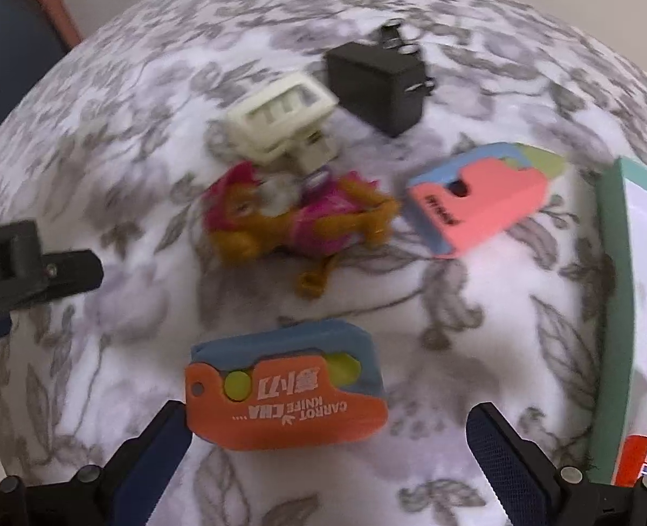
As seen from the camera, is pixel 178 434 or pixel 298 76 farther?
pixel 298 76

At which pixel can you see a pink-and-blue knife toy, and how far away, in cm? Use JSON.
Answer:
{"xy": [477, 202], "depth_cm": 12.5}

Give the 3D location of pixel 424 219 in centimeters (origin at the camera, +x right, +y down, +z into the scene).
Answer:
(4.0, -1.8, 12.9)

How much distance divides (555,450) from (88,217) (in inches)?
11.23

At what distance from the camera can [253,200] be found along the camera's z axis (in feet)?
0.413

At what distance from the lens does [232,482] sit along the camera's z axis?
0.351 ft

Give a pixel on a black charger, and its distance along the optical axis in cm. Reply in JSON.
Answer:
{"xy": [378, 80], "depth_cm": 14.2}

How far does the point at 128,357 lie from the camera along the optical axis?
0.134 meters

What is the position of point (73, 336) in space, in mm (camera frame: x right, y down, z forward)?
(-140, 36, 143)

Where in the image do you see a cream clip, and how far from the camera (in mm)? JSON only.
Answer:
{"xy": [281, 118], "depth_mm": 150}

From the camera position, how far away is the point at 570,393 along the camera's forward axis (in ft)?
0.344

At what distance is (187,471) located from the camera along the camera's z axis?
11.0 cm

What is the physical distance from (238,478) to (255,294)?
7.8 cm

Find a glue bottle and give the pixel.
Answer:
[645, 444]

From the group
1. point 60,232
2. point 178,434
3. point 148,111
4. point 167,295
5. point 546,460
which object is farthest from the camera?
point 148,111

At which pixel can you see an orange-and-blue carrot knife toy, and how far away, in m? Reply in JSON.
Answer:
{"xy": [286, 390], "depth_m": 0.093}

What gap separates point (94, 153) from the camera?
0.682ft

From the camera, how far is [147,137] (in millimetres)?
200

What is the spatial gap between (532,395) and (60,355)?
0.239m

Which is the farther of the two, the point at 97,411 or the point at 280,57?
the point at 280,57

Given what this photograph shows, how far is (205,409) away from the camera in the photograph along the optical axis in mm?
93

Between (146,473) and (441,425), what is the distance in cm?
10.3
